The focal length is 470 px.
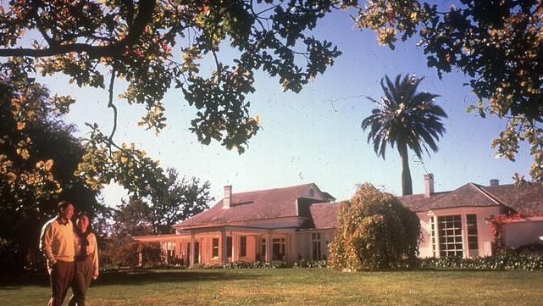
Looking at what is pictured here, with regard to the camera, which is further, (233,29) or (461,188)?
(461,188)

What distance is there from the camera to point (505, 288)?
13.0 meters

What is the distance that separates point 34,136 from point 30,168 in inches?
95.9

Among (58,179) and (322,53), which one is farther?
(58,179)

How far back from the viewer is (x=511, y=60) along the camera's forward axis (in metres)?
6.41

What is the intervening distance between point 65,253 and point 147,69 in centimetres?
377

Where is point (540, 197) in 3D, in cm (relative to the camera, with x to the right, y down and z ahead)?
(1710, 286, 2964)

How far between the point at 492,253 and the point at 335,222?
13418 mm

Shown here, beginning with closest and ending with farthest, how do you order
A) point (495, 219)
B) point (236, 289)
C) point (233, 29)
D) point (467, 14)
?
point (467, 14) → point (233, 29) → point (236, 289) → point (495, 219)

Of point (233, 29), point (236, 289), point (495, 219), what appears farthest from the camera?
point (495, 219)

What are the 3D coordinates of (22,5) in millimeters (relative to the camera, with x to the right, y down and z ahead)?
(-4592, -2718, 8571)

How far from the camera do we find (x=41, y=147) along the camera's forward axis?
30486mm

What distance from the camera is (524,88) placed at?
21.4ft

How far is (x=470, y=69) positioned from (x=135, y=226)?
6458 centimetres

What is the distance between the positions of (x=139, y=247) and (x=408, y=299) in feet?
118

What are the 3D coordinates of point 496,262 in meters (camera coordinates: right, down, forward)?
(12.34, 5.99, 25.50)

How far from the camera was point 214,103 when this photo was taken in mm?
8209

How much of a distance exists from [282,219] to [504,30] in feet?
112

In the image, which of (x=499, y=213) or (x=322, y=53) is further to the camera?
(x=499, y=213)

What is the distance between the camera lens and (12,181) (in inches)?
445

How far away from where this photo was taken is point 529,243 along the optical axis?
1085 inches

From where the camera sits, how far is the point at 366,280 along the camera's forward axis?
16804mm

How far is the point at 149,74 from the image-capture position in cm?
954
